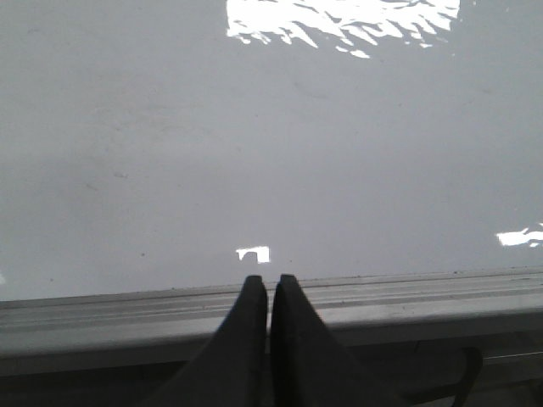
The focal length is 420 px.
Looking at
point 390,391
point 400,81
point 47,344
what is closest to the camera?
point 390,391

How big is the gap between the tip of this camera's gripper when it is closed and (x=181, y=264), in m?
0.067

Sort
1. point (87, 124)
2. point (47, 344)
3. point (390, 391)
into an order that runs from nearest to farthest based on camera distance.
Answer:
point (390, 391) → point (47, 344) → point (87, 124)

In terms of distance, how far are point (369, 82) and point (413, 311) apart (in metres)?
0.104

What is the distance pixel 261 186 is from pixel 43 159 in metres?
0.091

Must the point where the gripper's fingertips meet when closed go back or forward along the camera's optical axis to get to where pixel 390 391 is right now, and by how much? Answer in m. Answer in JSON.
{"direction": "back", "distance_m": 0.050}

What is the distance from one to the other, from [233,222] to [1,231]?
9.2 centimetres

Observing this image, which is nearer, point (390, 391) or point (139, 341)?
point (390, 391)

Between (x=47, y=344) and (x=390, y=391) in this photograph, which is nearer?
(x=390, y=391)

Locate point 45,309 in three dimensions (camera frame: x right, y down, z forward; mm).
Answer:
(-85, 47, 159)

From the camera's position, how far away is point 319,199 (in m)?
0.186

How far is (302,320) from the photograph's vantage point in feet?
0.286

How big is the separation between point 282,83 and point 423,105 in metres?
0.069

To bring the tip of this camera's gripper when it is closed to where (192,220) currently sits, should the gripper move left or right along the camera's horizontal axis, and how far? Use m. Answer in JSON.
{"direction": "left", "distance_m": 0.033}

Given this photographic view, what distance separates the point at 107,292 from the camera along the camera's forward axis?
0.167 meters

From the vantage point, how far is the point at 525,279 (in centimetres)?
19.0

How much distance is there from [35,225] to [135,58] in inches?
3.21

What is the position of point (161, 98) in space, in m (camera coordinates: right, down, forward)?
(-0.048, -0.038, 0.184)

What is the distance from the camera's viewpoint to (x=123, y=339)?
0.507 feet

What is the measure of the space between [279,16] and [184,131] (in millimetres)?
72

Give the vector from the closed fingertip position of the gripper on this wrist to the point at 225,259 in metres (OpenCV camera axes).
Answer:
(-0.019, -0.002, 0.059)

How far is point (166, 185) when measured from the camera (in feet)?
0.586

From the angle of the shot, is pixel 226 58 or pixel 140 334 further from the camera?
pixel 226 58

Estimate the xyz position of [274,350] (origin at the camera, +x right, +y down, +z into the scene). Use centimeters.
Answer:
(0.1, 3.9, 10.1)

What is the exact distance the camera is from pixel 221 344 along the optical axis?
0.078 m

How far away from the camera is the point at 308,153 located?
18.9cm

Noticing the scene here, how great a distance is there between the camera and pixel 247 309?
9.1cm
